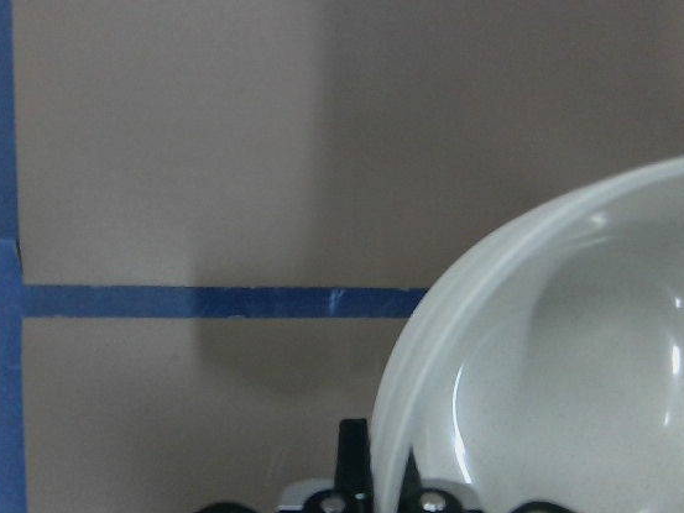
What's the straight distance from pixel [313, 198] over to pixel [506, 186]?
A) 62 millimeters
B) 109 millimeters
A
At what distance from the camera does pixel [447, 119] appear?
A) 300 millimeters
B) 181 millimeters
B
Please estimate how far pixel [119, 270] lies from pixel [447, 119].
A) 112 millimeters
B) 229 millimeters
A
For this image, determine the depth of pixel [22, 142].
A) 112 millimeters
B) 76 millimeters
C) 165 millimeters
C
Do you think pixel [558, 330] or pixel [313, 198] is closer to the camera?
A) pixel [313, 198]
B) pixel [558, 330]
A
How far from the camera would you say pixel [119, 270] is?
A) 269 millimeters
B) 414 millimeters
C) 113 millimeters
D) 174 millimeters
D
